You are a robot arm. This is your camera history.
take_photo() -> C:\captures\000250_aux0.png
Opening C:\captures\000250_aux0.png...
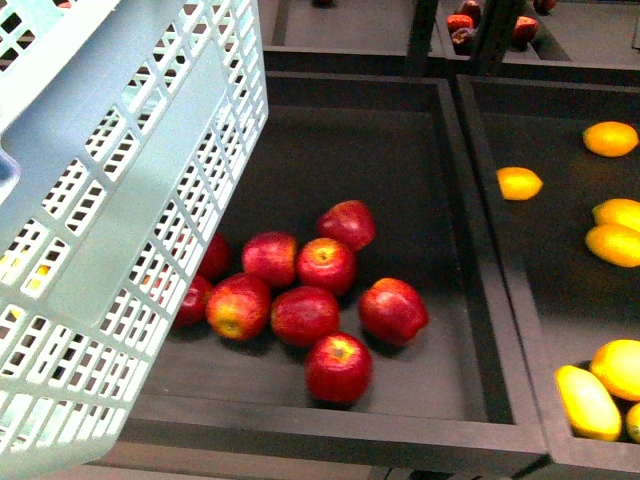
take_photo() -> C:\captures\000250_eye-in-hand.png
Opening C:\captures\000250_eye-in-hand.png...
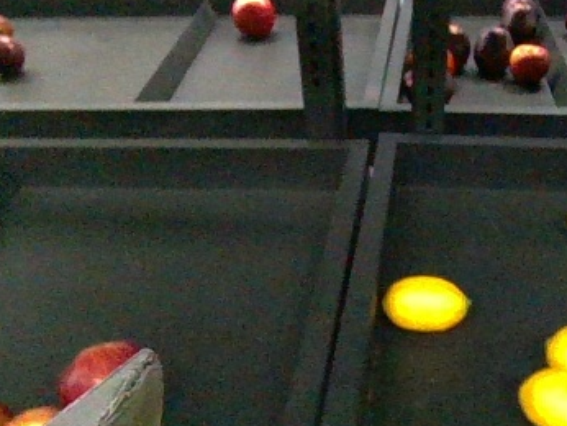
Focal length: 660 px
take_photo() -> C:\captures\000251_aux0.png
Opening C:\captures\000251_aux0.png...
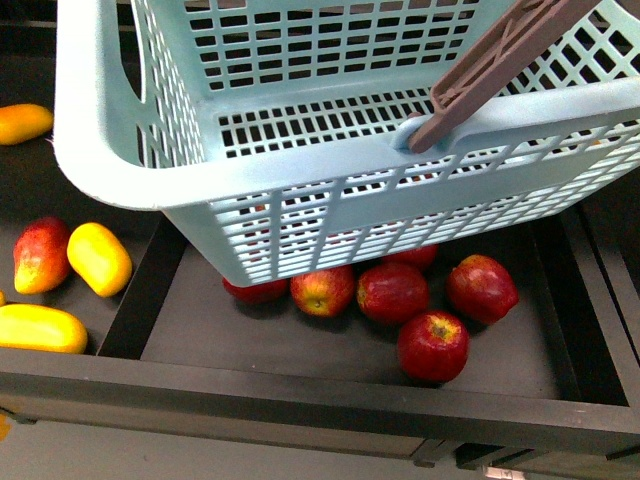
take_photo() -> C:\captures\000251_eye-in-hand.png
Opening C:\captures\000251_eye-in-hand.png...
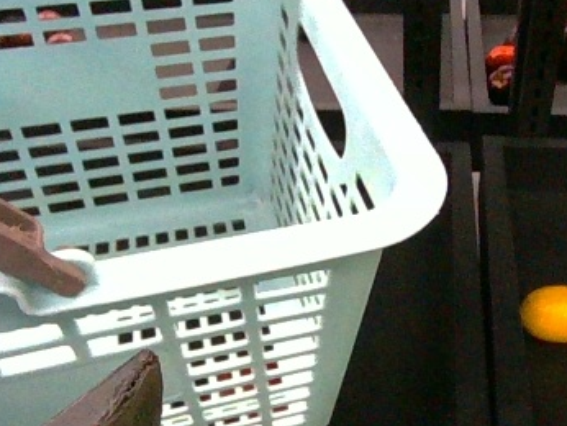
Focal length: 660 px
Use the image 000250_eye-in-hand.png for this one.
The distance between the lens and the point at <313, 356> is 54.9 cm.
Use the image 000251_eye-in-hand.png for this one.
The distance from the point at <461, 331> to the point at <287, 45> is 31.4 cm.
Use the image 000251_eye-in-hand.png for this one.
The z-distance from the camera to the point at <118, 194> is 49.4 cm.
